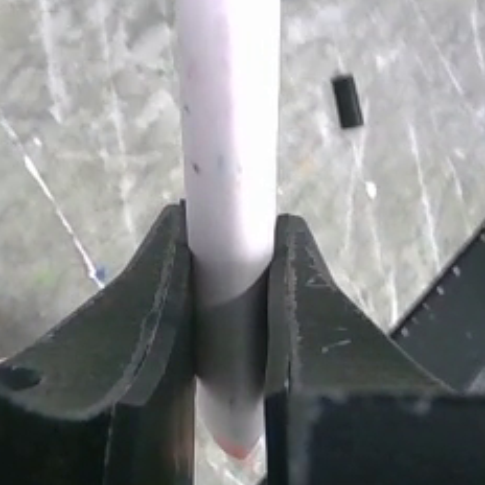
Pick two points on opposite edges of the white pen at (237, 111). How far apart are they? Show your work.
Physical span ≈ 1.2 cm
Opposite edges: (180, 111), (276, 111)
Span in the image = 276 − 180 = 96 px
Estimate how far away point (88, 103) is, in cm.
36.7
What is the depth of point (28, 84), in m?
0.349
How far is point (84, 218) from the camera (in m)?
0.355
